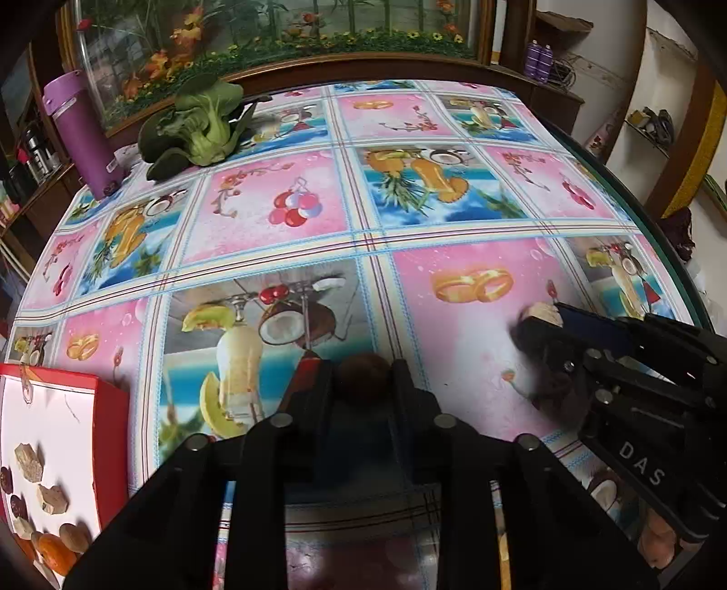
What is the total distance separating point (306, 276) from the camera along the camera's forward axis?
0.154 meters

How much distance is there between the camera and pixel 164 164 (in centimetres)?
21.5

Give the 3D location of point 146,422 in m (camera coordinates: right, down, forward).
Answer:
(-0.115, 0.067, 0.107)

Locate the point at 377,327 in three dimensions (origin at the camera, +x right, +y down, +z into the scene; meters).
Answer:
(0.009, 0.014, 0.136)

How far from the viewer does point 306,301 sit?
5.72 inches

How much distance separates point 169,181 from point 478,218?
306 mm

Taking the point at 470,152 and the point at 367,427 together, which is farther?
the point at 470,152

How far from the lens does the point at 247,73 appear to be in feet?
2.295

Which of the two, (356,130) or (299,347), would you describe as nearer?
(299,347)

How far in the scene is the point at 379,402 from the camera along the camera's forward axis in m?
0.116

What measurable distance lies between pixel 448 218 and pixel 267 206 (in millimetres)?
131

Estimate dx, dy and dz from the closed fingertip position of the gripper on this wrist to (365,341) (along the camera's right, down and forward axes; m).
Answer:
(0.003, -0.014, 0.002)

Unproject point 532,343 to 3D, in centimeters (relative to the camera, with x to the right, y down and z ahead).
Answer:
(8.3, 2.1, 11.5)

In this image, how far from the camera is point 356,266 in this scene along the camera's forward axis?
0.157 m

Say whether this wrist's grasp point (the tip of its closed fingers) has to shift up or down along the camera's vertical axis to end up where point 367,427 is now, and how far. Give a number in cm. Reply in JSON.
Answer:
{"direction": "down", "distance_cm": 2.1}

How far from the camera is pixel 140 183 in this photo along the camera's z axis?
0.246 metres

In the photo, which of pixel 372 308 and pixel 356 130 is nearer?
pixel 372 308

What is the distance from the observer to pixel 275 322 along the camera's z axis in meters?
0.140

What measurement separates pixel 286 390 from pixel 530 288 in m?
0.148

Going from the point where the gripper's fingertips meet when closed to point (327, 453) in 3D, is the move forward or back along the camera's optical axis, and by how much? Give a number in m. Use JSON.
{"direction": "back", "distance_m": 0.026}

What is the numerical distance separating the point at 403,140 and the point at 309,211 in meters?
0.142

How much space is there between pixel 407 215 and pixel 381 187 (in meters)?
0.038

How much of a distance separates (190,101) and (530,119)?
0.453 meters

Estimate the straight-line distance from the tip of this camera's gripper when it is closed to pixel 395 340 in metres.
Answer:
0.023

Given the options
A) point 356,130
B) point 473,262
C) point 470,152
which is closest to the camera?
point 473,262

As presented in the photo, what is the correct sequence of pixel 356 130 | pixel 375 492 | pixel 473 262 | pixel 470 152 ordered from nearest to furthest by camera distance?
pixel 375 492 → pixel 473 262 → pixel 470 152 → pixel 356 130

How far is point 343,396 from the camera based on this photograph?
0.380ft
